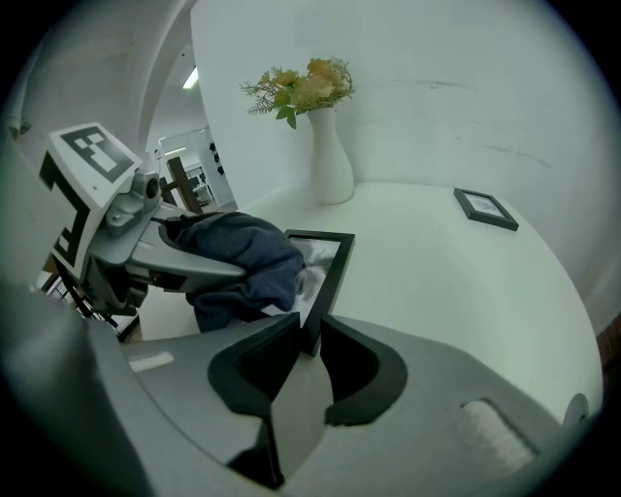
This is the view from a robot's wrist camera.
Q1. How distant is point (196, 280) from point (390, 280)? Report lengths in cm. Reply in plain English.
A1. Measured in 3D, the distance from point (390, 280) to point (196, 280) is 18.0 centimetres.

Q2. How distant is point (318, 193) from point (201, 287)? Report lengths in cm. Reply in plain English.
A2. Measured in 3D, the distance from point (201, 287) to point (318, 193) is 28.4 centimetres.

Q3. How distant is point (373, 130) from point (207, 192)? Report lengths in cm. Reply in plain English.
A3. Measured in 3D, the distance from point (207, 192) to point (373, 130) is 530.3 centimetres.

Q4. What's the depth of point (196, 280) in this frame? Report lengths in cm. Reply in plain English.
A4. Point (196, 280) has a depth from the camera of 9.6 centimetres.

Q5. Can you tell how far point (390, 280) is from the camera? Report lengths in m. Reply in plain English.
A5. From the lens, point (390, 280) is about 0.141 metres away.

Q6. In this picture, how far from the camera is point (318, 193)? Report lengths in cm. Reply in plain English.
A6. Along the camera's viewing axis, point (318, 193) is 31.9 centimetres out.

